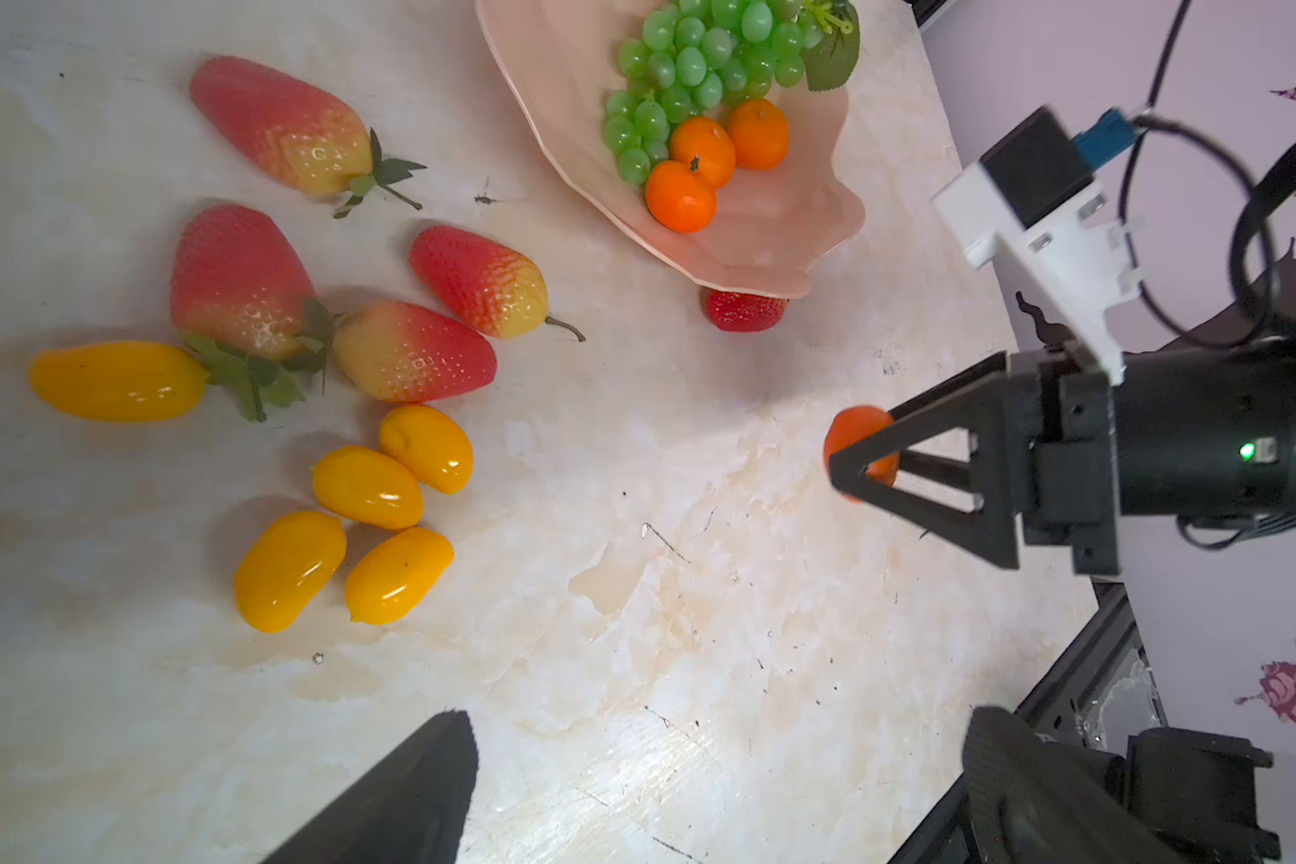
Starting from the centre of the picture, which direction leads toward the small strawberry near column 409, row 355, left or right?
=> Left
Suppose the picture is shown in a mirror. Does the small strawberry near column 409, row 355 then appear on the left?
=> No
